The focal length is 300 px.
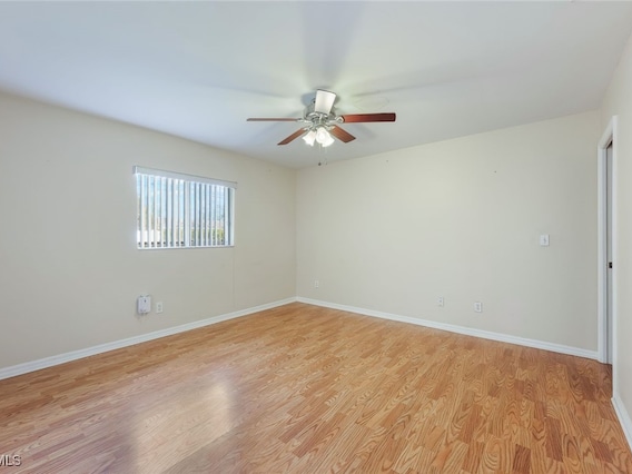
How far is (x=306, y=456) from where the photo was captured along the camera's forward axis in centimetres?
169

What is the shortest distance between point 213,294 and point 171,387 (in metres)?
1.88

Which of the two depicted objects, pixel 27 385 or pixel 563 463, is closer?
pixel 563 463

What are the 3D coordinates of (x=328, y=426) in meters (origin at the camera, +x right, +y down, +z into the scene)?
(0.08, 1.24, 1.96)

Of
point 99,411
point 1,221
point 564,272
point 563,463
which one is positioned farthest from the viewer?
point 564,272

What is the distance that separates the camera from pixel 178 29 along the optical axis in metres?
1.79

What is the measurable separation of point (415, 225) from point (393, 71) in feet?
7.88

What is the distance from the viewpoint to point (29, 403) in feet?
6.96

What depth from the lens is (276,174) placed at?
5.23 m

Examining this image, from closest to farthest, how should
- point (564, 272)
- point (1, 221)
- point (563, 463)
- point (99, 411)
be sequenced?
point (563, 463) < point (99, 411) < point (1, 221) < point (564, 272)

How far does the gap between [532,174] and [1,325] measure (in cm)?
545

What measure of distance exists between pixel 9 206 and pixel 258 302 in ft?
10.7

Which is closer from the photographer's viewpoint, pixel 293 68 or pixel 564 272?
pixel 293 68

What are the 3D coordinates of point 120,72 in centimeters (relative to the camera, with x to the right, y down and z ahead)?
(-150, -126, 223)

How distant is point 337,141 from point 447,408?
3.16m

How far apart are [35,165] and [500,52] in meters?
3.95

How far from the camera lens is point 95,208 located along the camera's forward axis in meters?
3.05

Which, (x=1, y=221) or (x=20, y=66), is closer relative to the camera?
(x=20, y=66)

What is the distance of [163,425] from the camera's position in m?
1.92

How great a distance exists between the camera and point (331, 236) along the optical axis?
5181mm

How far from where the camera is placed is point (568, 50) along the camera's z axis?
2.12 m

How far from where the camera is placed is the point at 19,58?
2.00 meters

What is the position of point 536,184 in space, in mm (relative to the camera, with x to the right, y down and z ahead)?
(2437, -587, 3467)
